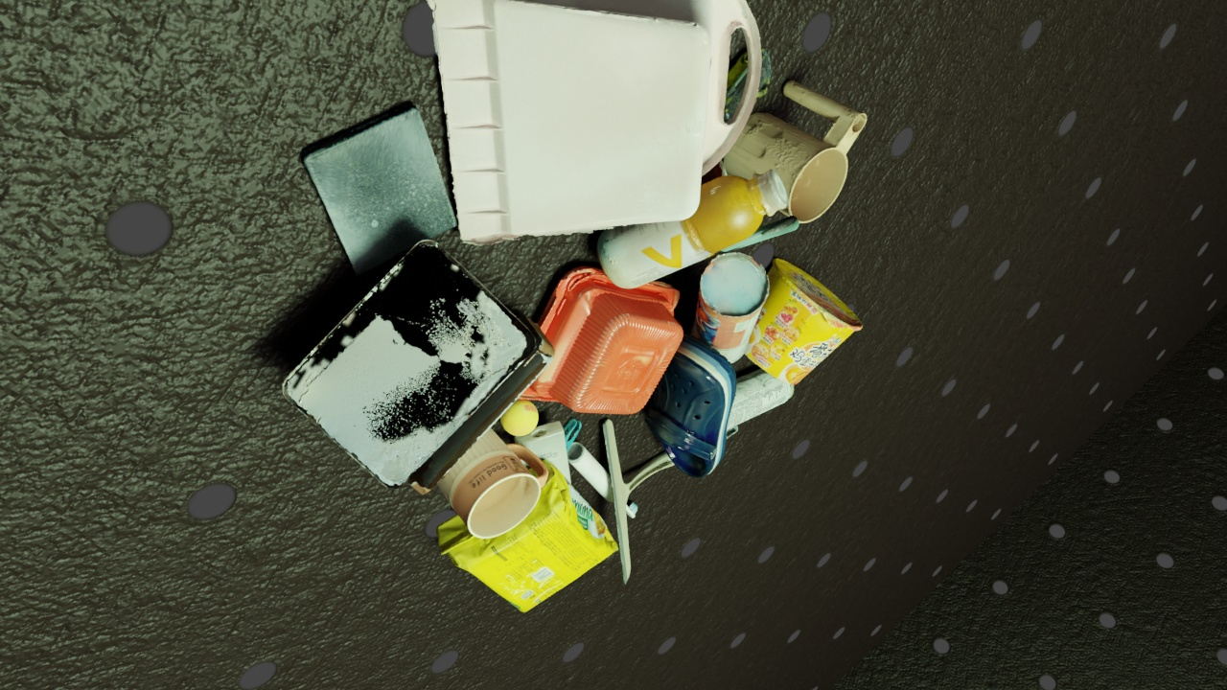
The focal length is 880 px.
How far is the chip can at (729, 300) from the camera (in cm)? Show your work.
Opposite edges: (746, 254), (711, 347)
Real size parallel to the image plane: about 10.9 cm
Size in the image = sqrt((746 - 711)^2 + (347 - 254)^2) = 99 px
Distance = focal length * real size / size in the image = 880 * 10.9 / 99 = 96.9 cm
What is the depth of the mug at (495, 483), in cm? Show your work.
Opposite edges: (457, 516), (518, 455)
Real size parallel to the image plane: about 8.9 cm
Size in the image = sqrt((518 - 457)^2 + (516 - 455)^2) = 86 px
Distance = focal length * real size / size in the image = 880 * 8.9 / 86 = 91.1 cm
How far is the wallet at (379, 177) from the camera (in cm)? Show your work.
Opposite edges: (348, 128), (406, 251)
Real size parallel to the image plane: about 10.9 cm
Size in the image = sqrt((406 - 348)^2 + (251 - 128)^2) = 136 px
Distance = focal length * real size / size in the image = 880 * 10.9 / 136 = 70.5 cm
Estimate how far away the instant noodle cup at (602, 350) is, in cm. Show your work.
Opposite edges: (601, 270), (568, 408)
Real size parallel to the image plane: about 15.2 cm
Size in the image = sqrt((601 - 568)^2 + (408 - 270)^2) = 142 px
Distance = focal length * real size / size in the image = 880 * 15.2 / 142 = 94.2 cm
